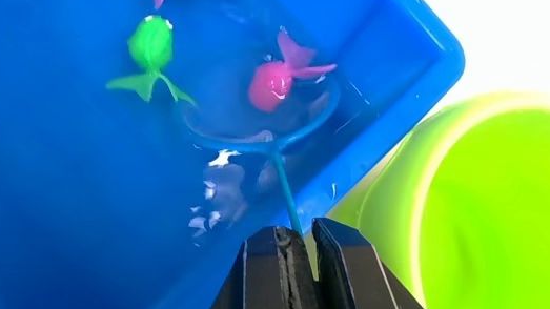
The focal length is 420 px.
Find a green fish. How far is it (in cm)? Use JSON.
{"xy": [149, 46], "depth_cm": 17.1}
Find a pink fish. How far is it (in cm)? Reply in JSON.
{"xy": [277, 79], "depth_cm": 18.1}
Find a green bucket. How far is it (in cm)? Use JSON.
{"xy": [502, 274], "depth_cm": 18.7}
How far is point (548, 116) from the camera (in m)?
0.136
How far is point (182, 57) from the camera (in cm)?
18.4
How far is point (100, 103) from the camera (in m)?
0.175
